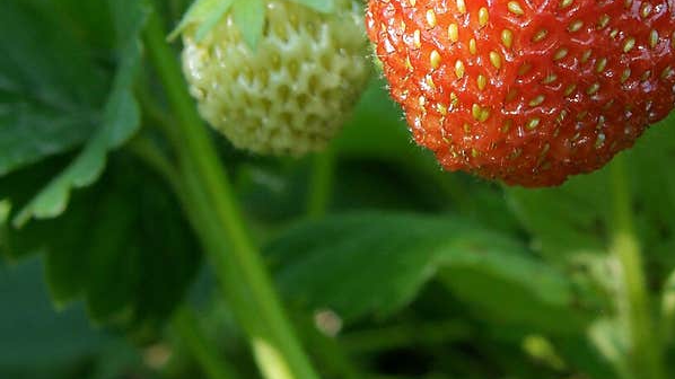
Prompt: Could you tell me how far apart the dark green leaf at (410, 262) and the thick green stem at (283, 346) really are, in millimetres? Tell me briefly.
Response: It comes to 15 mm.

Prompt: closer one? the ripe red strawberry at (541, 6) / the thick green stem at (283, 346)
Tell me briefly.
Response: Closer: the ripe red strawberry

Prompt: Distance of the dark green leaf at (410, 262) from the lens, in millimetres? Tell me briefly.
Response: It's 173 mm away.

